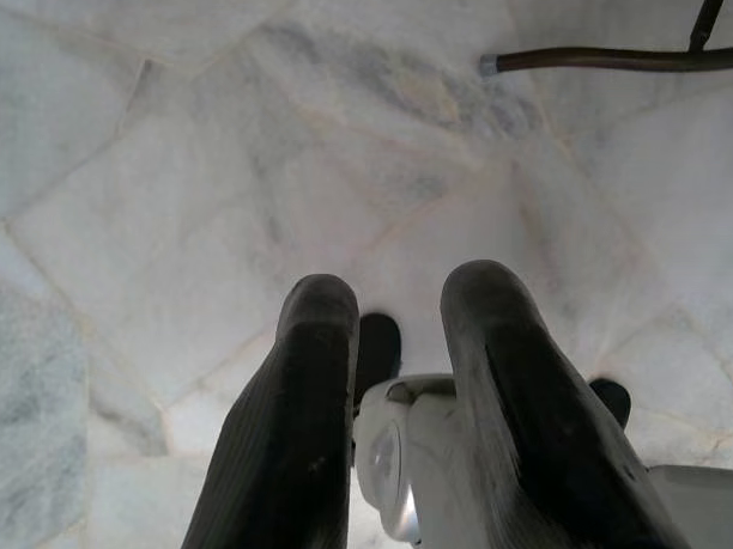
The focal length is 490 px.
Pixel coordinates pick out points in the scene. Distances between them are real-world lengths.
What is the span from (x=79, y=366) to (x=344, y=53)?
53.6cm

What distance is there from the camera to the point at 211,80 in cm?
63.3

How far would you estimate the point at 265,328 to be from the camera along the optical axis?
0.64 m

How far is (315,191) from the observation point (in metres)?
0.64

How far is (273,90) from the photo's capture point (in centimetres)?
63.6

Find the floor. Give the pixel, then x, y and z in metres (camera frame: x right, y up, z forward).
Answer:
[163,168], at (-0.264, 0.139, 0.631)

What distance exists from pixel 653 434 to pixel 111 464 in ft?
2.38

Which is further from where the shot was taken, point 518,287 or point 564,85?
point 564,85

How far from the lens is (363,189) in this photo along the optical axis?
640 mm

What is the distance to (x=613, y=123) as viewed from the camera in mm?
655

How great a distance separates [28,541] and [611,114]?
0.95m

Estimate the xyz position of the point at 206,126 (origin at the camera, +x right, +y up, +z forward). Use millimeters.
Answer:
(-208, 194, 633)

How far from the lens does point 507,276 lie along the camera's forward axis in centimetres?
10.1

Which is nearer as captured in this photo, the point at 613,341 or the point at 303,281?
the point at 303,281

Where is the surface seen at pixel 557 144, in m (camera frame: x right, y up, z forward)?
(0.258, 0.176, 0.651)

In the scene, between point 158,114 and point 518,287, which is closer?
point 518,287

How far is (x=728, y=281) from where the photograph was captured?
2.180 feet

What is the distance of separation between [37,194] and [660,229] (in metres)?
0.83
